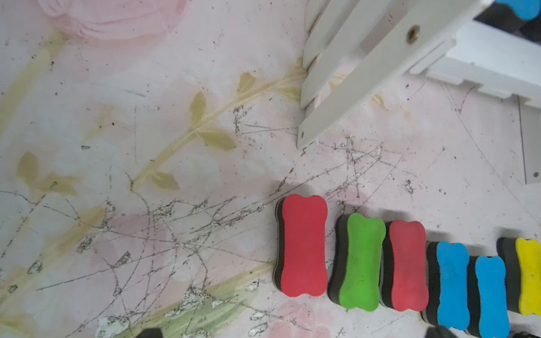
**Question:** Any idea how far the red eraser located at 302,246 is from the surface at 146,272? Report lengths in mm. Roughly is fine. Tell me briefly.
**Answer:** Roughly 111 mm in a straight line.

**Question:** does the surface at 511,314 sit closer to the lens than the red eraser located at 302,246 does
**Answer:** Nope

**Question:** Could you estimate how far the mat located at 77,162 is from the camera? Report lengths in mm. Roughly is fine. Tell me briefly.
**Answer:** Maybe 201 mm.

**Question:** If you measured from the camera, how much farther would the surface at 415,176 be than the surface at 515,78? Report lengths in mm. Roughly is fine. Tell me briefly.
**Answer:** Close to 149 mm.

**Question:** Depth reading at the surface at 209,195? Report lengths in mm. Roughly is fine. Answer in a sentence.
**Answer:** That's 216 mm.

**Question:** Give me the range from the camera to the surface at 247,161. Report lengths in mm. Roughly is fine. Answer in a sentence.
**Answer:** I'd say 228 mm.

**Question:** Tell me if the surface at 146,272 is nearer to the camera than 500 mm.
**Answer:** Yep

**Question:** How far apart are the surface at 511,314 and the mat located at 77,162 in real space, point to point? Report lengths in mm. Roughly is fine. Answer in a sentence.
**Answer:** I get 416 mm.

